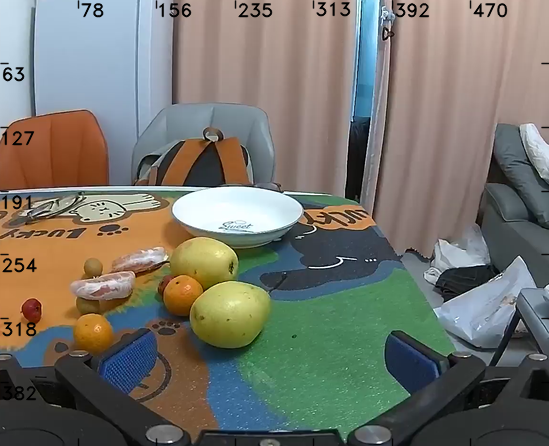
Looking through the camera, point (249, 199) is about 62.1 cm away.
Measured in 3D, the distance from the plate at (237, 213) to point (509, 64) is 201.5 cm.
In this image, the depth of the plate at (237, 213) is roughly 59.5 cm.
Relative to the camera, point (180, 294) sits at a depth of 33.8 cm.
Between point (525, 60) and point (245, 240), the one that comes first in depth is point (245, 240).
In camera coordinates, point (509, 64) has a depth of 161.5 cm.
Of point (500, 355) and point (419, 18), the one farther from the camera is point (419, 18).
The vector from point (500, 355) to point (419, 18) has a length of 160.2 cm.
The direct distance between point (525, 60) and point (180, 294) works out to 235.5 cm.
